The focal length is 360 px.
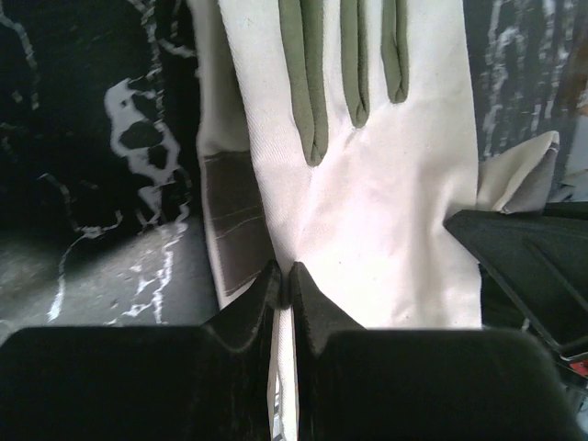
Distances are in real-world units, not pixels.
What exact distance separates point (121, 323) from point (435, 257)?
0.532 ft

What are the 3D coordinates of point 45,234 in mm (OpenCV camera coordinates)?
(-91, 4, 134)

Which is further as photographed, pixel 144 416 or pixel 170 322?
pixel 170 322

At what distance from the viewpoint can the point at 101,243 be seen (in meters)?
0.148

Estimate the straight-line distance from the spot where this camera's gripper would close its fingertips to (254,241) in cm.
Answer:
4.1

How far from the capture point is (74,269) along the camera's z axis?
0.144 m

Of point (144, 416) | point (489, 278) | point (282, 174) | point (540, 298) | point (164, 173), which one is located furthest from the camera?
point (489, 278)

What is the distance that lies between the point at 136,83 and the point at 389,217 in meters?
0.131

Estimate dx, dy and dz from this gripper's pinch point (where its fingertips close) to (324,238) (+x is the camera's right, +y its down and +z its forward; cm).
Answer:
(1.8, -1.2, 1.3)

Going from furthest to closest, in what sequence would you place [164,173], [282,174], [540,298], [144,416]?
1. [540,298]
2. [164,173]
3. [282,174]
4. [144,416]

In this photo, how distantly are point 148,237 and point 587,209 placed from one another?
204mm

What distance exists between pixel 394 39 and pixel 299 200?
93mm

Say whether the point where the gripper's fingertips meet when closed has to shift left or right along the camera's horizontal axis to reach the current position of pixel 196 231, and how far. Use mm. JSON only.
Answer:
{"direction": "left", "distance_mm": 43}

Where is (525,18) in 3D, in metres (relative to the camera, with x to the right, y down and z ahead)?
(0.208, -0.179, 0.310)

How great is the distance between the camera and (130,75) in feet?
0.446

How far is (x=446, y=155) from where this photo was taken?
0.602ft

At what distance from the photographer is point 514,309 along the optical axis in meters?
0.354

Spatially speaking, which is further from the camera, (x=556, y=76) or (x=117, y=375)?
(x=556, y=76)

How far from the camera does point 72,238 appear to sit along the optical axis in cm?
14.0

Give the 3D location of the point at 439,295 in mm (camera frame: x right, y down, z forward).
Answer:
(86, 41, 203)

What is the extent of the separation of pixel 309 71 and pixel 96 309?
133mm

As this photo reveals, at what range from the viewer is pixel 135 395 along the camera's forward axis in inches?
1.20

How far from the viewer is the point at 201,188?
0.168 meters

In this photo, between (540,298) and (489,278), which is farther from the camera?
(489,278)

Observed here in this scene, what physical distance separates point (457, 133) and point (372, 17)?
7.1cm

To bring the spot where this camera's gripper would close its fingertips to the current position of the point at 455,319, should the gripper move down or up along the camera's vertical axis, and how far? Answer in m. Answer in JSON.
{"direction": "down", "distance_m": 0.036}

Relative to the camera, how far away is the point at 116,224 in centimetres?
14.9
